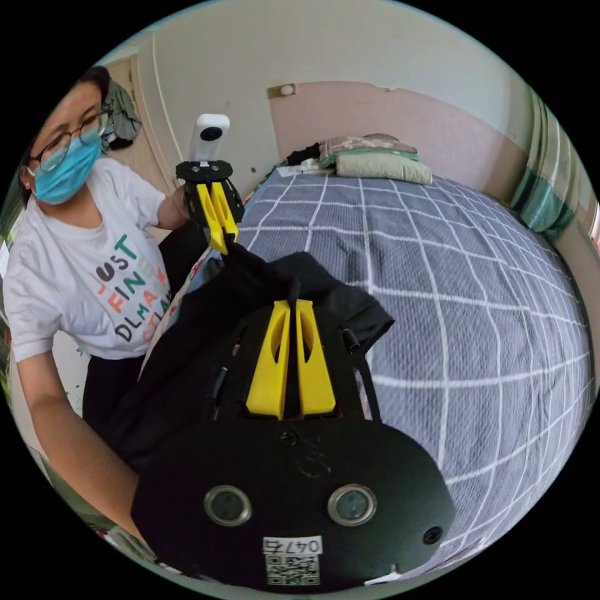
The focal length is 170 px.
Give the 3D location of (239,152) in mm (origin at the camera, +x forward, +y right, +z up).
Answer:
(929, -438, 1068)

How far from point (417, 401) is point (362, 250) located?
1.061ft

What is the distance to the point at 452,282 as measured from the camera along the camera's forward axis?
0.307m

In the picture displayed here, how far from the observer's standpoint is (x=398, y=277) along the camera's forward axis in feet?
1.085

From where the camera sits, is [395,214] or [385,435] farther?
[395,214]

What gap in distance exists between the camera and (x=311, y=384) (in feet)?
0.220

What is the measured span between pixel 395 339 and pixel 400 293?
9.8 centimetres

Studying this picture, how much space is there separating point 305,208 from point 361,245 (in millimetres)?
242

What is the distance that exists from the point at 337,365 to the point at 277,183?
0.829 metres

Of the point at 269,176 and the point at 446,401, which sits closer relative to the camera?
the point at 446,401

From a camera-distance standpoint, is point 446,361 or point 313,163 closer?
point 446,361

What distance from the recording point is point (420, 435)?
18.1cm

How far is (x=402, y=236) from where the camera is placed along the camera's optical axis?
15.66 inches

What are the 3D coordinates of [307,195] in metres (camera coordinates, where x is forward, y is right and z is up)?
(0.566, 0.024, 0.387)

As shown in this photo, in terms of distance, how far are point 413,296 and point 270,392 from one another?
33.9cm

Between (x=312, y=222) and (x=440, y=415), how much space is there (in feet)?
1.710

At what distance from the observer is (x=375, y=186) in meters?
0.591

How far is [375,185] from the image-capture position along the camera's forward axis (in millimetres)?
599

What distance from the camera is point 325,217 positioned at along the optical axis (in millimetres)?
473

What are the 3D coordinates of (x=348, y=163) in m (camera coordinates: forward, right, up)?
(0.603, 0.205, 0.606)

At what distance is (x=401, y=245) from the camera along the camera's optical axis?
1.252 feet

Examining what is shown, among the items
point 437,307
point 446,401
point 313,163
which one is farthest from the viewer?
point 313,163

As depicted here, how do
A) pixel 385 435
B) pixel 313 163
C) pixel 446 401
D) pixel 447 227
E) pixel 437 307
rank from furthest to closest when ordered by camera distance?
pixel 313 163 > pixel 447 227 > pixel 437 307 > pixel 446 401 > pixel 385 435
